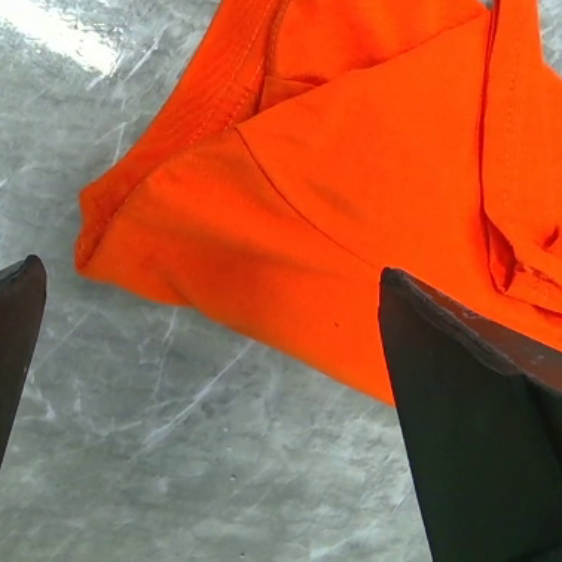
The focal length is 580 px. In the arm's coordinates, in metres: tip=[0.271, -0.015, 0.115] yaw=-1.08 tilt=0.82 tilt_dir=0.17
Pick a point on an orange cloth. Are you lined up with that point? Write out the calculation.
Orange cloth: pixel (362, 122)
Where the gripper would land if lowered straight down: (151, 231)
Error right in the picture: about 0.088 m
Error up in the picture: about 0.044 m
Picture right, in the arm's axes = (cos(yaw), sin(yaw)) = (cos(-1.08), sin(-1.08)) = (0.471, -0.882)
Picture up, in the arm's axes = (-sin(yaw), cos(yaw)) = (0.882, 0.471)
Move = error right * picture right + error up * picture up = 0.088 * (0.471, -0.882) + 0.044 * (0.882, 0.471) = (0.080, -0.057) m
New position = tip + move = (0.271, -0.015) + (0.080, -0.057) = (0.351, -0.072) m
Distance to move = sqrt(0.080^2 + (-0.057)^2) = 0.098 m
Lined up (within 0.02 m)? 0.098 >= 0.02, so no
